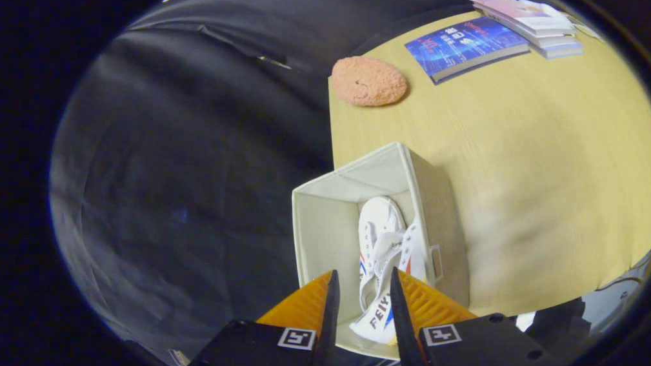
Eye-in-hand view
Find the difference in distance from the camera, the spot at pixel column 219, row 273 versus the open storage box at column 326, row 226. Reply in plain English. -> The distance from the camera to the spot at pixel column 219, row 273 exceeds that to the open storage box at column 326, row 226 by 5.3 centimeters.
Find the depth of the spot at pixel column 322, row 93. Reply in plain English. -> In camera coordinates, the spot at pixel column 322, row 93 has a depth of 76.9 centimeters.
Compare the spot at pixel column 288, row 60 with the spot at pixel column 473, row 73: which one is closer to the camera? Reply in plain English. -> Between the spot at pixel column 288, row 60 and the spot at pixel column 473, row 73, the one closer to the camera is the spot at pixel column 473, row 73.
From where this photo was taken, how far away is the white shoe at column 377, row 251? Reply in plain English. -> From the lens, the white shoe at column 377, row 251 is about 31.7 centimeters away.
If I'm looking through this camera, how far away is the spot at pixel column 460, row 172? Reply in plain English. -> Measured from the camera, the spot at pixel column 460, row 172 is 30.2 centimeters away.
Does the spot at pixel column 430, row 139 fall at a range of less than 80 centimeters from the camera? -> yes
